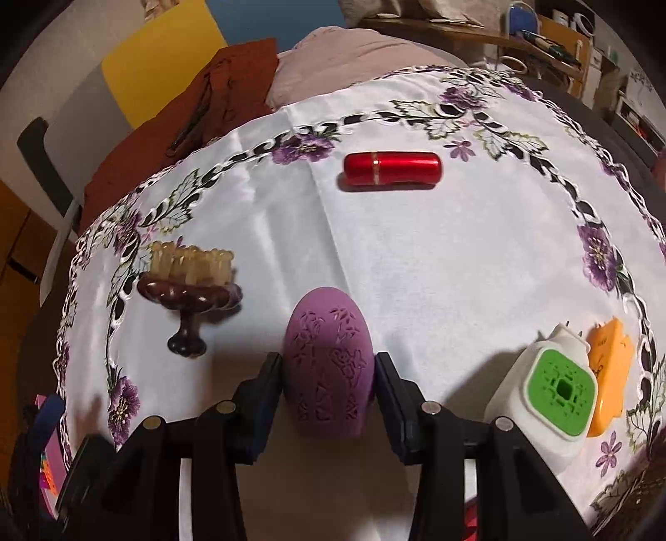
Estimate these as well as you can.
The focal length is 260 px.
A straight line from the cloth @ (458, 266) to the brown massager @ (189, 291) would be 147 mm long.
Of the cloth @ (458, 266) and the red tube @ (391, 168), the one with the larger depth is the red tube.
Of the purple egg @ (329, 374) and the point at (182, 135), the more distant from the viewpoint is the point at (182, 135).
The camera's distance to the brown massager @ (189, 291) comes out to 112 mm.
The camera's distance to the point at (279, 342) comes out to 140 mm.
